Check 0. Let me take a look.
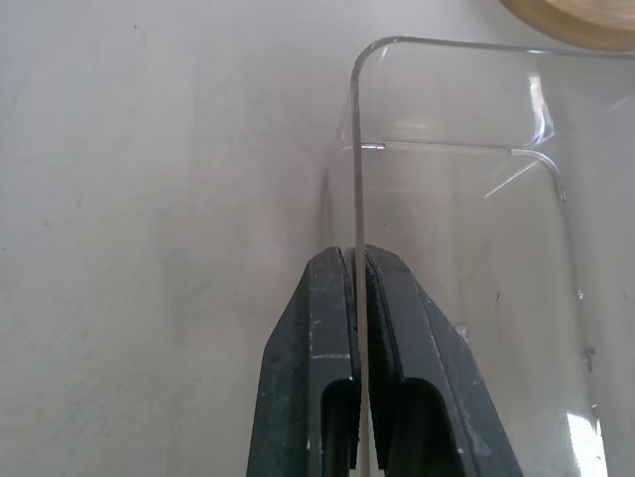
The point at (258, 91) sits 6 in from the camera.
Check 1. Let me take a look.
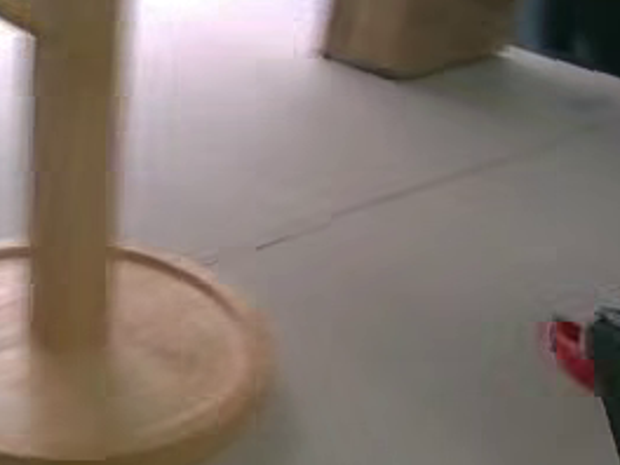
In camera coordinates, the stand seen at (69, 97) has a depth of 9 in.
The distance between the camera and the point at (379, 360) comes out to 12 in.
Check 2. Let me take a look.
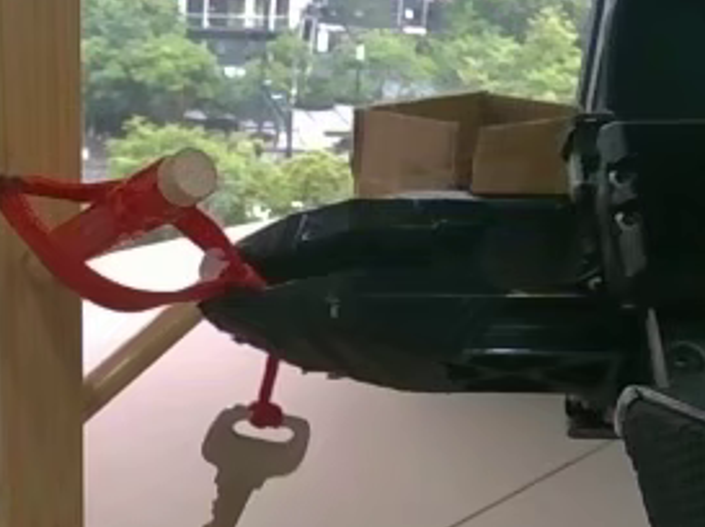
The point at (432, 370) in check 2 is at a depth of 8 in.
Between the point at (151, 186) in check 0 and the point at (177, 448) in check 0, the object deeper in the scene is the point at (151, 186) in check 0.
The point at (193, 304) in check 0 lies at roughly 5 in from the camera.
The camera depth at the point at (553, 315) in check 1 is 14 in.
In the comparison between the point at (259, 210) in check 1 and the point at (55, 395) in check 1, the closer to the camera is the point at (55, 395) in check 1.
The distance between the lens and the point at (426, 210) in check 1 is 17 in.
